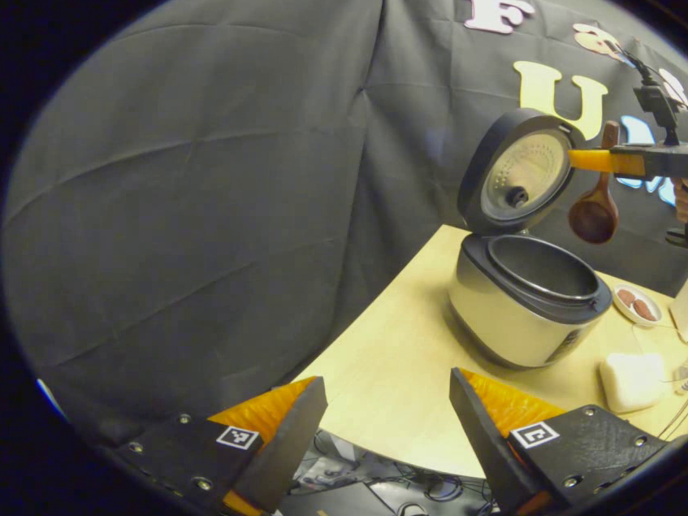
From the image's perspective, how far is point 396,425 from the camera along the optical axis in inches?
10.25

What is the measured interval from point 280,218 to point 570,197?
0.962 m

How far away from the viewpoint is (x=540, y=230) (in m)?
0.710

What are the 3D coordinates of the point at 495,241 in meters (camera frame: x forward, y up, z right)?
(0.392, 0.032, 0.259)

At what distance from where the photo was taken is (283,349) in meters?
0.929

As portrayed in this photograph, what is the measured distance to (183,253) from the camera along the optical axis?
0.578 metres

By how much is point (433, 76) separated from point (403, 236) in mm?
734

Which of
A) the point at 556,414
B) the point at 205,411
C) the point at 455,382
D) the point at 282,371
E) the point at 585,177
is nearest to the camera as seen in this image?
the point at 556,414

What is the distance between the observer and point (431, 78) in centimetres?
67.9

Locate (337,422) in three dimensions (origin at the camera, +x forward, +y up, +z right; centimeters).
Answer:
(26.8, -23.5, -1.9)

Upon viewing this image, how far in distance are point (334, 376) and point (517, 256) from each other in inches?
16.58

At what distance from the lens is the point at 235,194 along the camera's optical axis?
0.640 m

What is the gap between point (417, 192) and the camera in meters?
0.912

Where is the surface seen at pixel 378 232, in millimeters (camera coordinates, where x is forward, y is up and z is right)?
(1083, 121, 143)

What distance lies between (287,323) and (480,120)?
1.065 meters

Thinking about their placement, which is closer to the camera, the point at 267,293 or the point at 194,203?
the point at 194,203

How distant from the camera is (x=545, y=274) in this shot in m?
0.410

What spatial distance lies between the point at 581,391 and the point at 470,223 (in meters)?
0.410

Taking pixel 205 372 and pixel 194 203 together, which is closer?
pixel 194 203

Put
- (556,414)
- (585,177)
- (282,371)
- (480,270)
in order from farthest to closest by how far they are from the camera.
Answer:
1. (282,371)
2. (585,177)
3. (480,270)
4. (556,414)

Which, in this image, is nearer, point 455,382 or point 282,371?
point 455,382

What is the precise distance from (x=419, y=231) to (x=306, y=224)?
435 mm

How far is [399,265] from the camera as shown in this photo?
1.084 m
